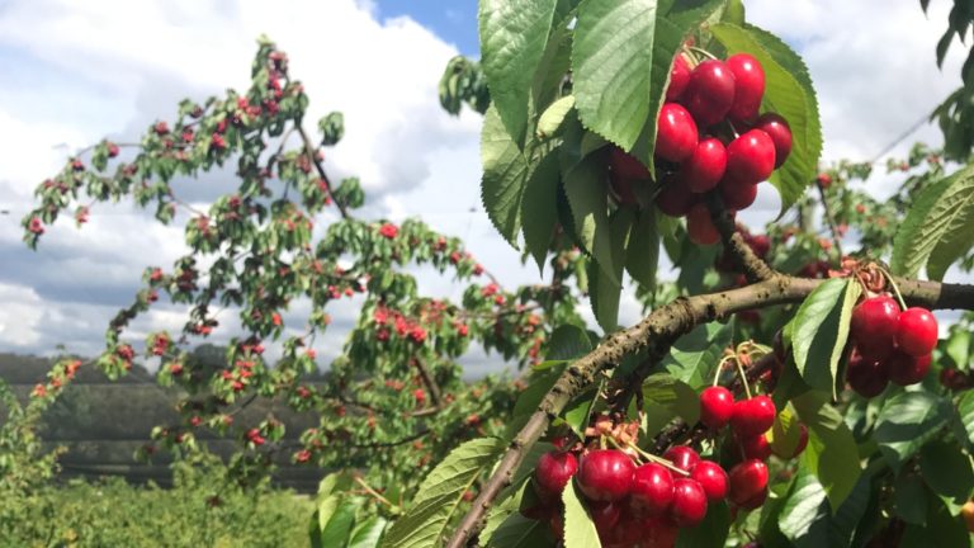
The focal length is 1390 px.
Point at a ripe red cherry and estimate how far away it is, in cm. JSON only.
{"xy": [746, 86], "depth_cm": 50.9}
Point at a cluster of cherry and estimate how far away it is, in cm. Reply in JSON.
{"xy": [708, 142], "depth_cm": 50.7}
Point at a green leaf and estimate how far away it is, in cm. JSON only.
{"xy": [784, 102], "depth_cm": 53.2}
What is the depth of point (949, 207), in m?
0.558
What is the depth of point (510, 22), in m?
0.457
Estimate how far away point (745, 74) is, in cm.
50.5
